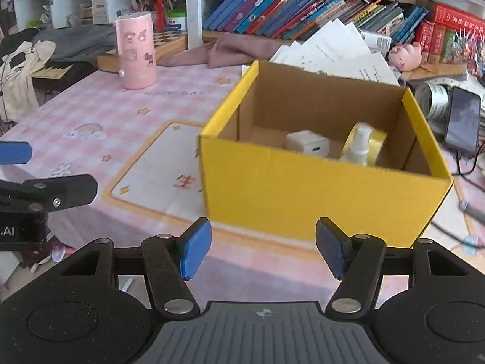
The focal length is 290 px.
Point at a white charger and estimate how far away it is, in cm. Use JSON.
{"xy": [308, 143], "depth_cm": 38.3}
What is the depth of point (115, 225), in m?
0.316
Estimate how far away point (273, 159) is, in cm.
24.5
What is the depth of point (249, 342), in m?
0.044
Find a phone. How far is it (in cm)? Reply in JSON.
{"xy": [462, 119], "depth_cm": 47.2}
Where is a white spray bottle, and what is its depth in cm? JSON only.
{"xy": [359, 146], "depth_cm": 27.7}
